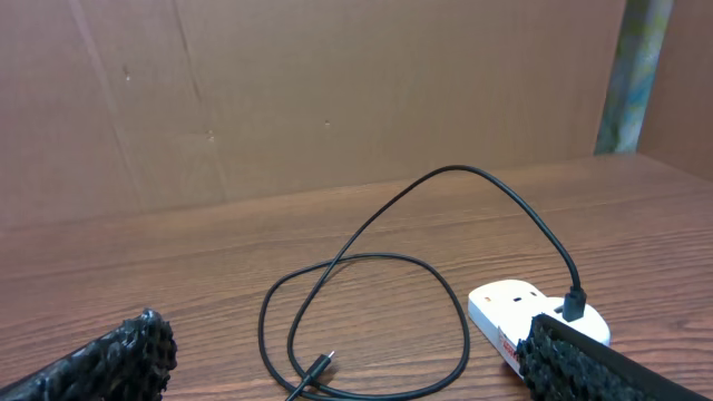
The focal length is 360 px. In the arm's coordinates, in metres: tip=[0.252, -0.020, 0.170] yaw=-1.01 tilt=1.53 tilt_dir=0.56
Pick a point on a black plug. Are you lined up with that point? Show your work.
Black plug: at (574, 301)
Spot straight below the gripper: below the image
Offset right in the image ≈ 0.135 m
Offset up in the image ≈ 0.114 m
Image right, in the arm's axes = (cos(yaw), sin(yaw)) = (cos(-1.01), sin(-1.01)) = (0.532, -0.847)
Image up, in the arm's axes = (-sin(yaw), cos(yaw)) = (0.847, 0.532)
Move = offset right × image right + offset up × image up = 0.135 × (0.532, -0.847) + 0.114 × (0.847, 0.532) = (0.168, -0.054) m
Goal = tip + move = (0.252, -0.020) + (0.168, -0.054) = (0.420, -0.074) m
Length of the move = √(0.168² + (-0.054)²) = 0.176 m
Lined up (within 0.02 m)? 0.176 ≥ 0.02, so no
